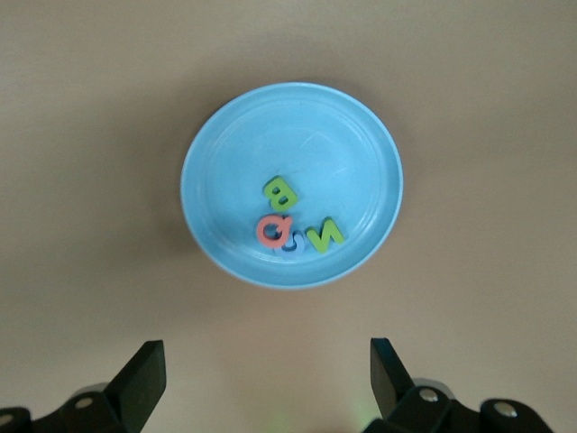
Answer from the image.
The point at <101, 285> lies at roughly 37 cm from the camera.
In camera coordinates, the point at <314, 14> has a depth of 27 cm.
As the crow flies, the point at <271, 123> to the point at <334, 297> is 21 cm.
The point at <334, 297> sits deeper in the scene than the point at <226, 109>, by 12 cm.
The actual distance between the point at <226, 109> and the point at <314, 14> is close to 10 cm.
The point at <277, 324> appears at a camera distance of 41 cm.
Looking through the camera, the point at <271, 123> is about 30 cm away.
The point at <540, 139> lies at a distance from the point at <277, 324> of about 33 cm.
